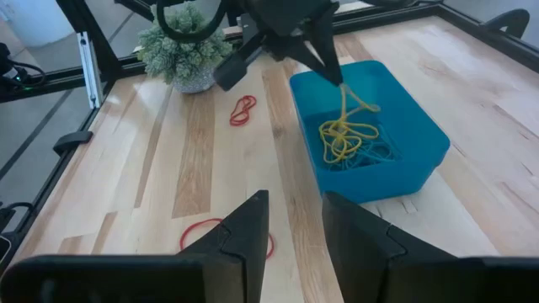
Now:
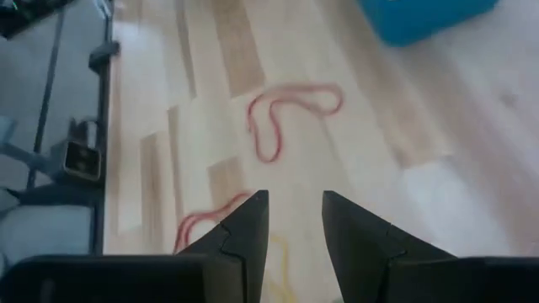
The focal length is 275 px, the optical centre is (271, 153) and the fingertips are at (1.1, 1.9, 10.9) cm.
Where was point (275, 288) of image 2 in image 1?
out of view
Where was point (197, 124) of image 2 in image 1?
[127, 237]
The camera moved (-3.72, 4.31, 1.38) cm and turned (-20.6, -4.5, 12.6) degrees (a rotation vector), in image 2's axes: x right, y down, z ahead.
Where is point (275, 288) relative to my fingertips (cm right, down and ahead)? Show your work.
Match in image 1: out of view, so can't triangulate
Depth by eye ≈ 23.1 cm
Right of the camera = (x - centre x) · depth / focal length = (275 - 271) · 23.1 / 275 = 0.3 cm
Down from the camera = (y - centre y) · depth / focal length = (288 - 153) · 23.1 / 275 = 11.3 cm
Offset = (right, down, depth) - fingertips = (0.3, 11.3, 23.1) - (1.1, 1.9, 10.9) = (-0.8, 9.4, 12.2) cm
Between the fingers? no
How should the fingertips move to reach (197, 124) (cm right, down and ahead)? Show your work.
Match in image 1: (127, 237)
Lens distortion: small
Corrected for the turn = (127, 237) rotated by (20.6, 4.5, -12.6) degrees = (170, 160)
Shift in y = 160 - 124 = 36 px
Pixels from centre = 160 - 153 = 7 px
Depth = (focal length · move down - pixels from centre · move ahead) / shift = (275 · 4.31 - 7 · 1.38) / 36 = (1185.25 - 9.66) / 36 = 1175.59 / 36 = 32.7 cm
Right of the camera = (x - centre x) · depth / focal length = (197 - 271) · 32.7 / 275 = -8.8 cm
Down from the camera = (y - centre y) · depth / focal length = (124 - 153) · 32.7 / 275 = -3.4 cm
Offset = (right, down, depth) - fingertips = (-8.8, -3.4, 32.7) - (1.1, 1.9, 10.9) = (-9.9, -5.3, 21.8) cm
Between the fingers? no
